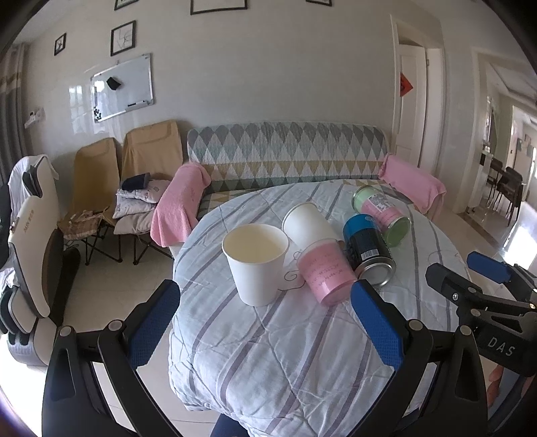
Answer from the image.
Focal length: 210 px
Q: For someone facing the camera, would it be right to tell them the doorway is on their right compared to the pink cup at (325, 269)?
[A] no
[B] yes
A: [A]
Q: Raising the minimum range of a depth filter until one of the blue-black can at (367, 250) or the doorway is dropped, which goes first?
[A] the blue-black can
[B] the doorway
A: [A]
Q: If the camera moved only as far as the pink cup at (325, 269) is away, would it still fall short of the doorway?
[A] no
[B] yes
A: [B]
Q: Which way could the doorway slide in the image and risk hitting the white paper cup at (256, 264), left or right?
[A] left
[B] right
A: [A]
